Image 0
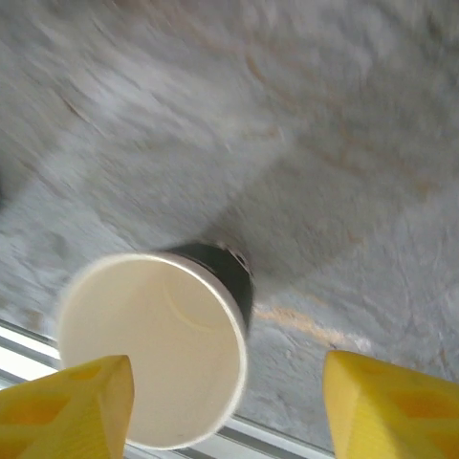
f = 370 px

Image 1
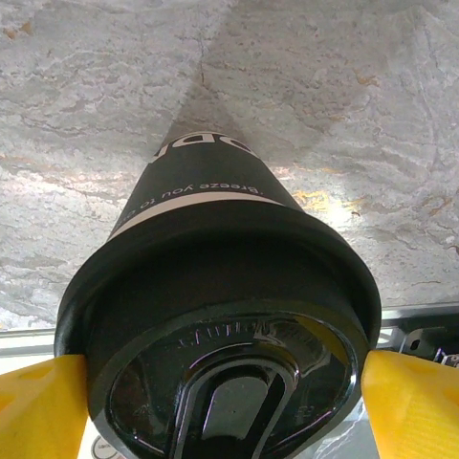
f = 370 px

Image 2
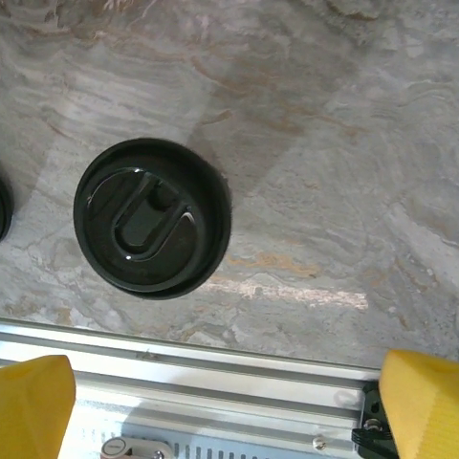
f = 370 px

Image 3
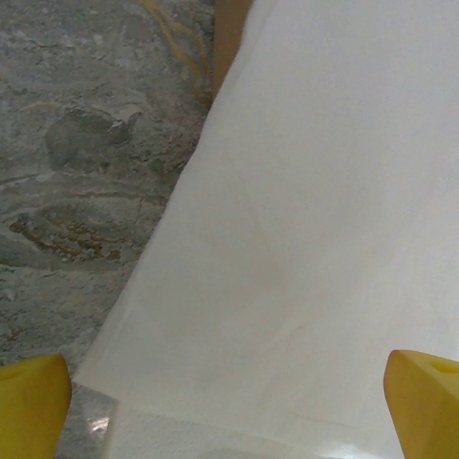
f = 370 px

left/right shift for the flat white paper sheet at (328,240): 0.03 meters right
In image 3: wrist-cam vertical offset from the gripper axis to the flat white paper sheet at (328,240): 0.02 meters up
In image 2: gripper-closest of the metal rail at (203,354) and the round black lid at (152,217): the round black lid
